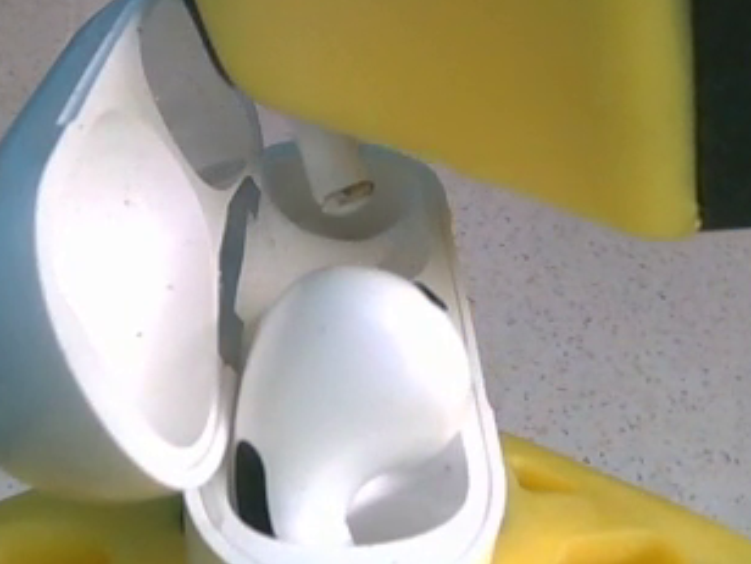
After the wrist spins the camera half a turn around its viewing axis, where would the lid at (71, 296) be relative to the white earbud at (354, 386): right or left? Answer in JSON. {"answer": "right"}
Seen from the camera, which direction should I sweep my arm to get from the white earbud at (354, 386) over to the lid at (71, 296): right or left? Answer in JSON. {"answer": "left"}
Pulling the white charging case at (128, 235) toward the side edge of the photo it's closest to: right or left? Answer in JSON. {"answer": "left"}
